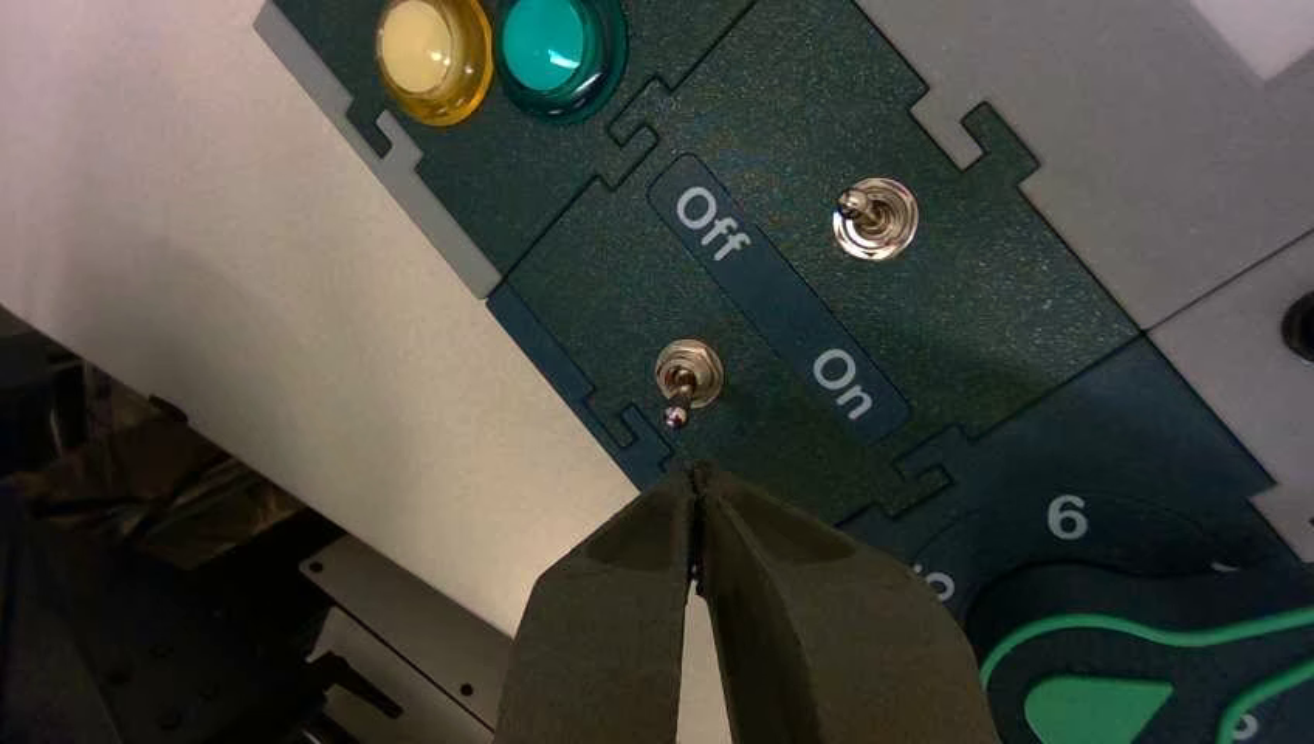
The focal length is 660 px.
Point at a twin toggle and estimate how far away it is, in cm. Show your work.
Position in the image: (871, 219)
Edge pixels: (832, 213), (918, 225)
Size in pixels = √((918 − 832)² + (225 − 213)²) = 87 px
Physical size ≈ 1.8 cm
Distance from the camera = focal length × physical size ÷ size in pixels = 660 × 1.8 ÷ 87 = 13.7 cm
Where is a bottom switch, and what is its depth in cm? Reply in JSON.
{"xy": [687, 378], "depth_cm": 16.3}
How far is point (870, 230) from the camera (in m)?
0.141
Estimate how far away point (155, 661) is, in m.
0.320
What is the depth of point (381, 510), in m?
0.317
